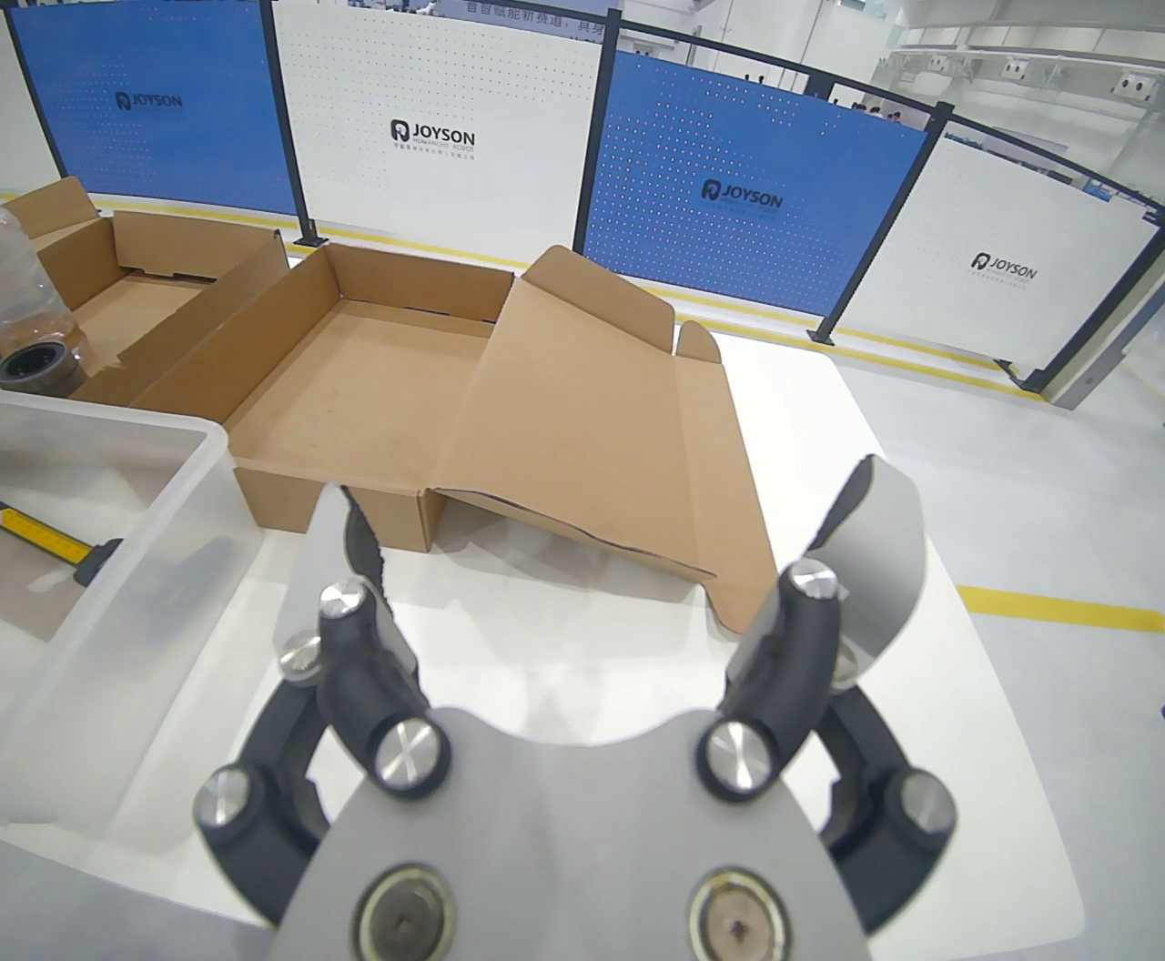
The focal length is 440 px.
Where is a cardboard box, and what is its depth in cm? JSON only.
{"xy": [374, 371], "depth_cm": 42.8}
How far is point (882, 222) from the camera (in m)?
2.019
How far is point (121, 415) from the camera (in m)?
0.227
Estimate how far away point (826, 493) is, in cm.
41.3
